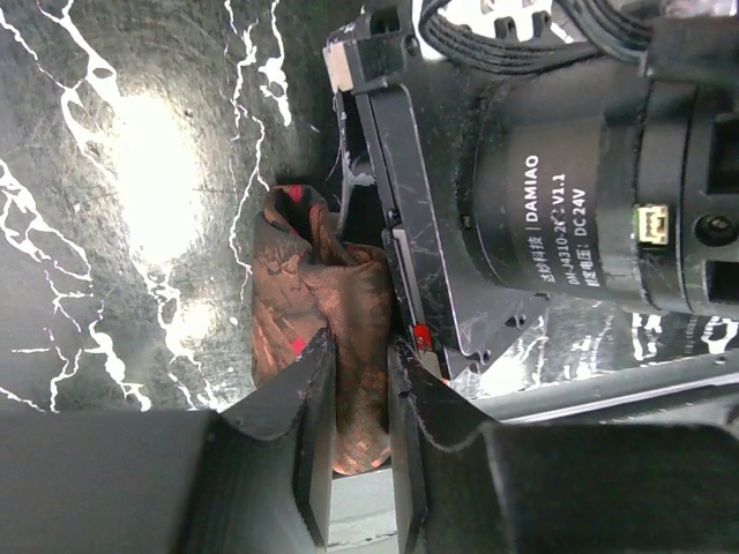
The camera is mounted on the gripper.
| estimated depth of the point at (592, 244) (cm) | 8.7 |
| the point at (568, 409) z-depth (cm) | 31.6 |
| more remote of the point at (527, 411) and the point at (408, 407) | point at (527, 411) |
